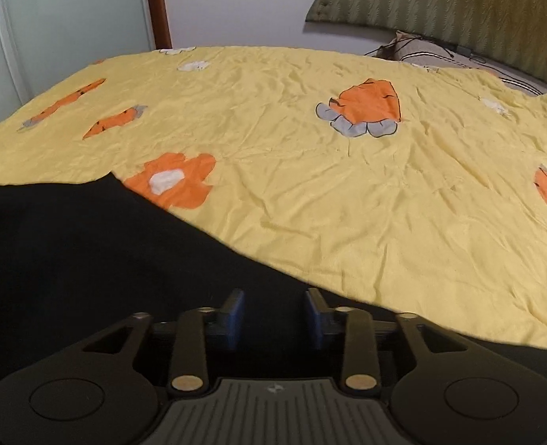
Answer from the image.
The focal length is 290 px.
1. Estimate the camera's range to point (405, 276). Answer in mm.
175
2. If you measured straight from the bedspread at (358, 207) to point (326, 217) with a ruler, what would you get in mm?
27
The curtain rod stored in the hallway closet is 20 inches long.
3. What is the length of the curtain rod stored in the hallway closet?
20 inches
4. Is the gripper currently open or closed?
The gripper is open.
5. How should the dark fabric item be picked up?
Pinch a raised fold and lift gently.
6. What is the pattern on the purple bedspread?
The bedspread is yellow, with orange and grey motifs.
